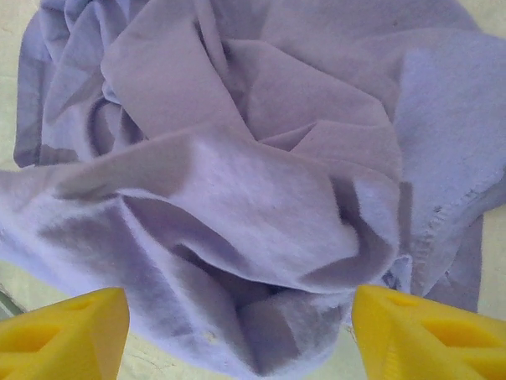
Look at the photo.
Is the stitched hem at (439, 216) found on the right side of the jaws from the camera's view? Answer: Yes.
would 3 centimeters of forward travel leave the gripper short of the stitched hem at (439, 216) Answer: Yes.
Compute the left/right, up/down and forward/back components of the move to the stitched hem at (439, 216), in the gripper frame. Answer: Right: 11.1 centimeters, down: 2.5 centimeters and forward: 8.4 centimeters.
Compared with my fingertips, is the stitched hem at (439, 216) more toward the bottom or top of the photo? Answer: Top.
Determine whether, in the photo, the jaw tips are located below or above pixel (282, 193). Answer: Below.
